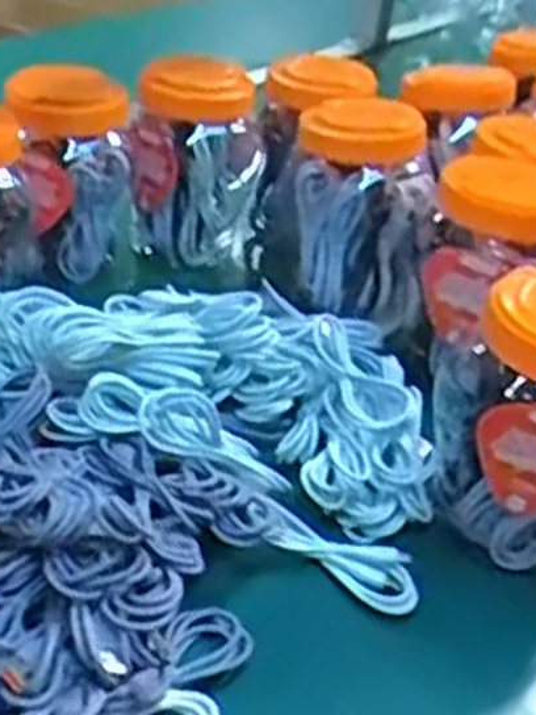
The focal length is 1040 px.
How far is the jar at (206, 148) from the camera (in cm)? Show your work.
Edges: (195, 55), (195, 268)
Real span: about 17.6 cm
Span in pixels = 268 - 55 = 213 px
Depth = focal length * real span / span in pixels = 1040 * 17.6 / 213 = 85.9 cm
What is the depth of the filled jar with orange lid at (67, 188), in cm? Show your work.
Edges: (33, 64), (86, 284)
Real span: about 17.5 cm
Span in pixels = sqrt((86 - 33)^2 + (284 - 64)^2) = 226 px
Depth = focal length * real span / span in pixels = 1040 * 17.5 / 226 = 80.5 cm
